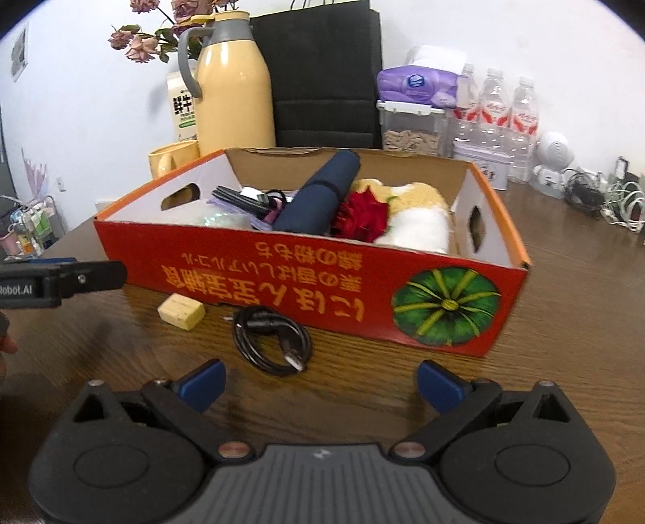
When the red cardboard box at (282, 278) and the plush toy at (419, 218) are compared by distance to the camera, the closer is the red cardboard box.
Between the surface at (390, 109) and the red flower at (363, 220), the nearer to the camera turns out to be the red flower at (363, 220).
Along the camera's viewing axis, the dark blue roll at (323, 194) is 0.20m out.
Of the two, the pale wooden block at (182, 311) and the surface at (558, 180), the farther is the surface at (558, 180).
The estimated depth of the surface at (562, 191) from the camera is 0.45m.
